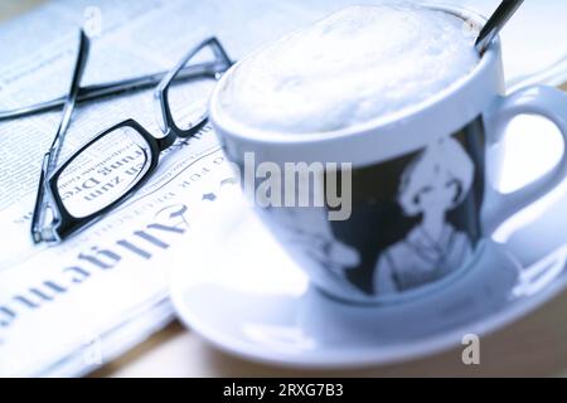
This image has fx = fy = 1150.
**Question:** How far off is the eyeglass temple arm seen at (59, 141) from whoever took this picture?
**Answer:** ~54.6 centimetres.

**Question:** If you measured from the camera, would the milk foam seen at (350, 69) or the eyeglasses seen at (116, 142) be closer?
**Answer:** The milk foam.

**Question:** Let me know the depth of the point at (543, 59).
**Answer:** ~51.5 centimetres.

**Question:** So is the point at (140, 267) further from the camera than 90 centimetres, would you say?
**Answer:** No.

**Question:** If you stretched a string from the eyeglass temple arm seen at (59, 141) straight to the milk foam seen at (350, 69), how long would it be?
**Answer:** ~21.6 centimetres.

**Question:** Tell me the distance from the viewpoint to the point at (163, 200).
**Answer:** ~47.9 centimetres.

